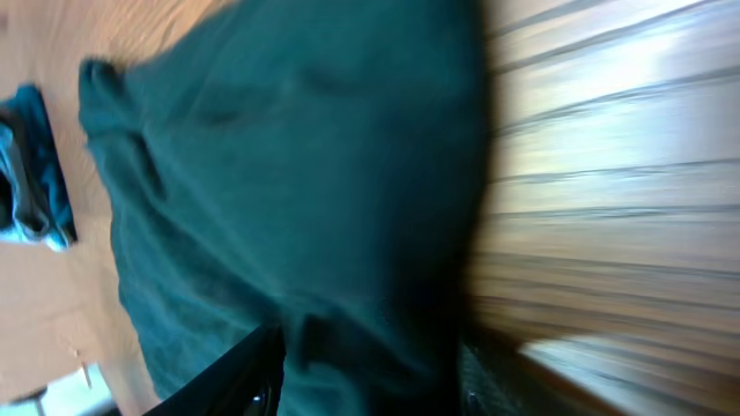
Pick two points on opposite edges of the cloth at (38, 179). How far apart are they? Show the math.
True span ≈ 24.7 cm
Edges: (38, 91), (38, 243)
Span in the image = 243 - 91 = 152 px
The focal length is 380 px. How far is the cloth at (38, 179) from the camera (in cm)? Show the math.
Distance = focal length × true span / span in the image = 380 × 24.7 / 152 = 61.8 cm
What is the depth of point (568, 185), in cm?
7.1
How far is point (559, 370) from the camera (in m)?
0.080
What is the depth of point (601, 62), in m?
0.064
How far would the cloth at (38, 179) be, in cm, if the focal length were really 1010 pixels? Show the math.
Distance = focal length × true span / span in the image = 1010 × 24.7 / 152 = 164.1 cm
